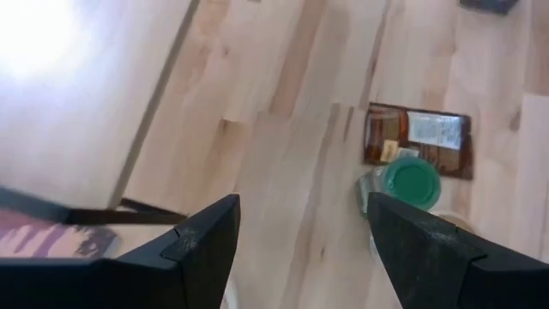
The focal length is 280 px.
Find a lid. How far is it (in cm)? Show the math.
Location: (410, 179)
Edges: (387, 169), (439, 192)
Span in pixels = sqrt((439 - 387)^2 + (192 - 169)^2) = 57 px
Actual span ≈ 4.3 cm
Distance from the camera = focal length * actual span / span in pixels = 280 * 4.3 / 57 = 21.1 cm
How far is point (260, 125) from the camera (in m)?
0.35
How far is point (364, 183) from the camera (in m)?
0.31
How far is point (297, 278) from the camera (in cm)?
30.4
